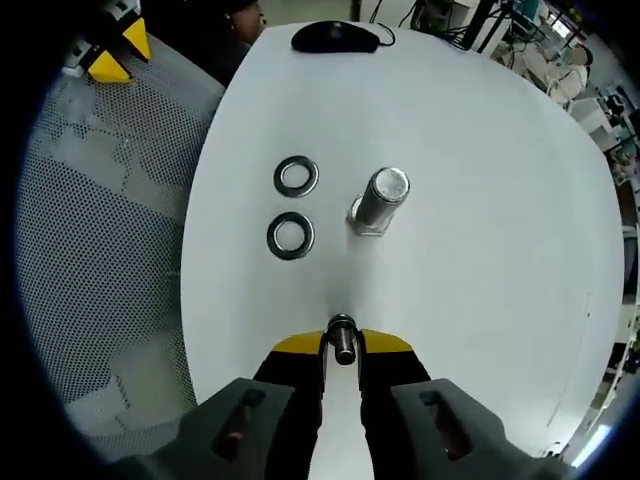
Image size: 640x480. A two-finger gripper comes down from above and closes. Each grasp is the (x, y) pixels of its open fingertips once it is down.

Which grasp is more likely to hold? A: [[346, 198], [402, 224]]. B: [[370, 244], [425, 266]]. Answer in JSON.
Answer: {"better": "A", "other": "slips"}

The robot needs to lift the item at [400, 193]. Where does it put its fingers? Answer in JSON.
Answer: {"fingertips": [[349, 244], [411, 177]]}

